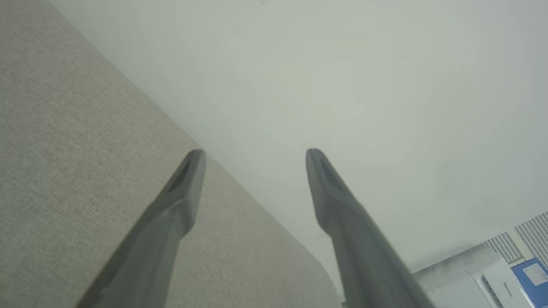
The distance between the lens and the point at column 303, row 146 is 27.9 inches.
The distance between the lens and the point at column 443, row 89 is 26.8 inches.
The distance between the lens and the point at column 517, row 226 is 41.8 inches.
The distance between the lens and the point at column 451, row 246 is 43.8 inches.
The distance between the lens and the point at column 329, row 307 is 23.0 inches.
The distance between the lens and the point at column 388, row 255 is 2.5 inches.
